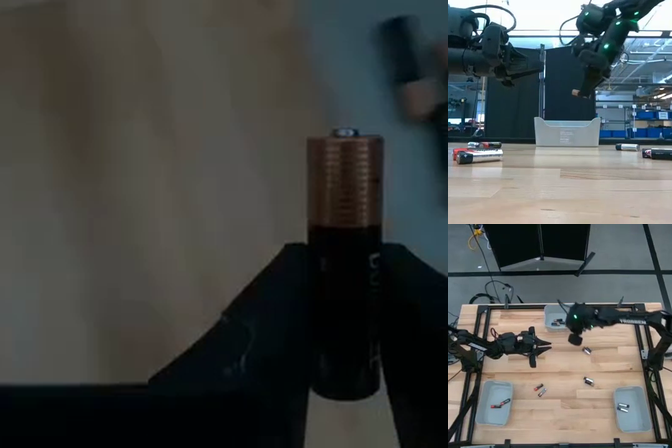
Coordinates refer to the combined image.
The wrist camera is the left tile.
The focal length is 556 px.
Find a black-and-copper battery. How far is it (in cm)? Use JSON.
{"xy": [344, 256], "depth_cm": 9.6}
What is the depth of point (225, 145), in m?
0.25
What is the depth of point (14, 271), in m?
0.23
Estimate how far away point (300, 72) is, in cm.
25.8
